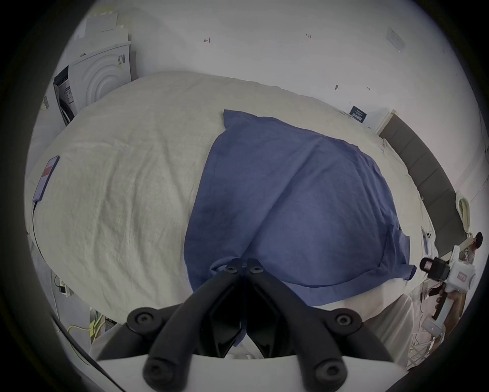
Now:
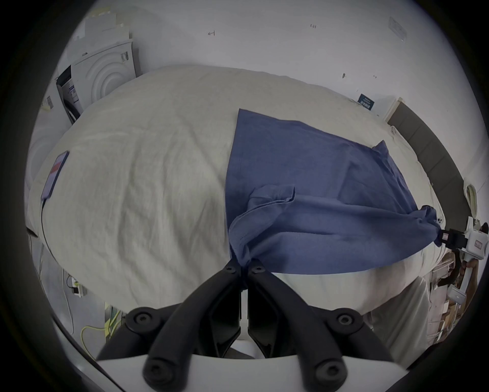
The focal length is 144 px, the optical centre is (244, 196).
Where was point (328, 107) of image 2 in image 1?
[315, 119]
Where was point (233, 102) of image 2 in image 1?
[212, 116]
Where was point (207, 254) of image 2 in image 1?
[164, 270]
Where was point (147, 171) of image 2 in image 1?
[121, 187]
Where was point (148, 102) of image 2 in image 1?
[133, 113]
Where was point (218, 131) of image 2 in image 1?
[190, 148]
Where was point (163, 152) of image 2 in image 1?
[137, 169]
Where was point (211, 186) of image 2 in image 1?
[173, 206]
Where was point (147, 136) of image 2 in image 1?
[125, 151]
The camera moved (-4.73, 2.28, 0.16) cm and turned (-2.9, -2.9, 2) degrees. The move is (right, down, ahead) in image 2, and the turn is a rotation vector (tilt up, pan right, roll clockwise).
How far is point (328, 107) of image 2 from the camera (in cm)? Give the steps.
Same point in image 1: (315, 119)
Lens distortion: too large to triangulate
Depth by eye ≈ 48.6 cm
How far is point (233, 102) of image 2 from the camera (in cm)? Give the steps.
Same point in image 1: (212, 116)
Lens distortion: too large to triangulate
Depth by eye ≈ 34.6 cm
